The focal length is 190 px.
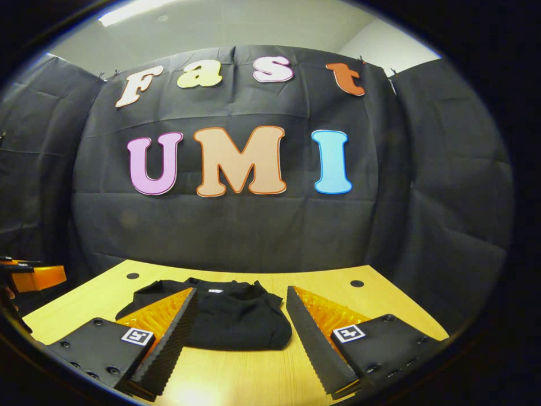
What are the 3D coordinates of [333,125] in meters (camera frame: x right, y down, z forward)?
(0.288, -0.382, 0.735)

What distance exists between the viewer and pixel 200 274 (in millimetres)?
605

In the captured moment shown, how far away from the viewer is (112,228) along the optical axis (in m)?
0.650

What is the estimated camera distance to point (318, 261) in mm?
736

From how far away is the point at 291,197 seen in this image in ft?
2.372

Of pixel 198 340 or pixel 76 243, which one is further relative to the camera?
pixel 76 243

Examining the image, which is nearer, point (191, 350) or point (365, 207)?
point (191, 350)

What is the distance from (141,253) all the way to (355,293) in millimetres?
873

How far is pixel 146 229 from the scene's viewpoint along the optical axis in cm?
67.8

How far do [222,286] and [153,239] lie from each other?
1.347ft

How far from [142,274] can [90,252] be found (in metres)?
0.501

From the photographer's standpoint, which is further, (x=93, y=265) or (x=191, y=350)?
(x=93, y=265)

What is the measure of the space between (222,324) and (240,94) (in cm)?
91.0

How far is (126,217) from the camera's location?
663 mm

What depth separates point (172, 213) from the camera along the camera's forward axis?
2.253 ft

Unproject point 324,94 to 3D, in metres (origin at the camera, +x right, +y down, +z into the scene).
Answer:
(0.273, -0.570, 0.725)

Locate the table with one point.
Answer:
[230,381]

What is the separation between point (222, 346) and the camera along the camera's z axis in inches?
9.52
